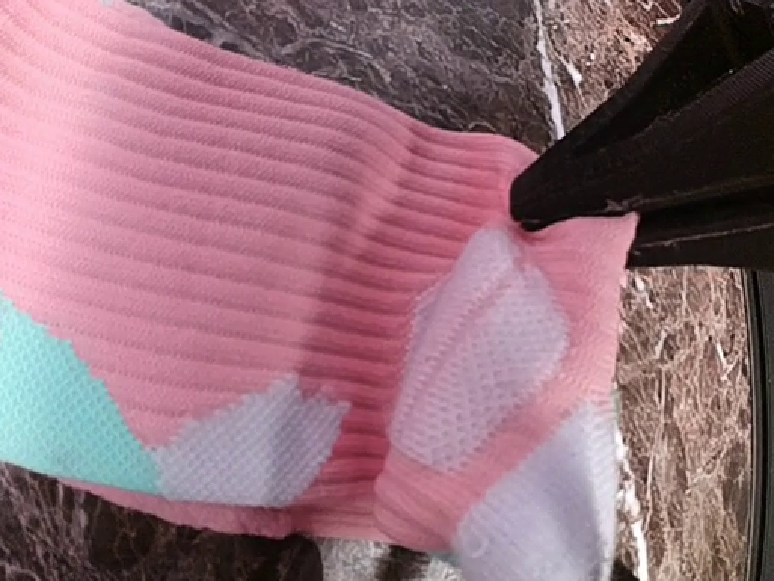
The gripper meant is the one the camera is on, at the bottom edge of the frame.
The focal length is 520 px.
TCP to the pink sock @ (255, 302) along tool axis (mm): 18
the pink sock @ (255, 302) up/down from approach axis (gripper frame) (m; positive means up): 0.05
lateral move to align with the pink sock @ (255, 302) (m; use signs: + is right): -0.03
